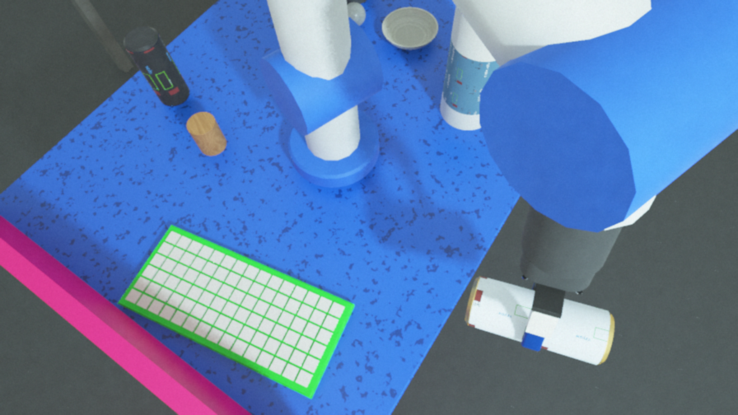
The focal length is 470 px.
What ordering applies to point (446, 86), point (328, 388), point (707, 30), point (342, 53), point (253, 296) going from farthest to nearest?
point (446, 86) > point (253, 296) > point (328, 388) > point (342, 53) > point (707, 30)

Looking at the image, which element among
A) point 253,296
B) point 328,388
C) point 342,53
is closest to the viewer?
point 342,53

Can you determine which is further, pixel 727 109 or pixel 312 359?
pixel 312 359

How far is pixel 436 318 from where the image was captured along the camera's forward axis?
0.63 metres

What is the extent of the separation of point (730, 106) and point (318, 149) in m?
0.52

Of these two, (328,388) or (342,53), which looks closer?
(342,53)

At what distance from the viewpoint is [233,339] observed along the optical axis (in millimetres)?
613

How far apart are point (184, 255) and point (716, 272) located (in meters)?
1.74

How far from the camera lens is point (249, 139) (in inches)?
30.55

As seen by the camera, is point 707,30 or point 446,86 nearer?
point 707,30

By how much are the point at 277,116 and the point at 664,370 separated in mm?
1442

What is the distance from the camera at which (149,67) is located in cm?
72.5

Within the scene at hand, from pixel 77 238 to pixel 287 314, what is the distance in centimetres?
35.4

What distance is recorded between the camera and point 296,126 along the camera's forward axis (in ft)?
2.04

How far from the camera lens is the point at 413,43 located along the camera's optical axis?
2.804 feet

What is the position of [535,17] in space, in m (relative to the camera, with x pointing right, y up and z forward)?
(0.086, 0.098, 0.242)

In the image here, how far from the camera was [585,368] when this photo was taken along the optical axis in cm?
148.1

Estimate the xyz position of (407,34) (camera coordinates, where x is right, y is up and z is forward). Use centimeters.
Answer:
(7.1, 32.1, 86.5)

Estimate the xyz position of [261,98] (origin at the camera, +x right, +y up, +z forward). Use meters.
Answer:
(-0.187, 0.190, 0.814)

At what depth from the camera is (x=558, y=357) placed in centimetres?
149.8

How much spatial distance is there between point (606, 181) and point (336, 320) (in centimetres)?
44.6

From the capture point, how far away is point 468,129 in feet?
2.52

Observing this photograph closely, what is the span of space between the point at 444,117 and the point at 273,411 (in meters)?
0.51
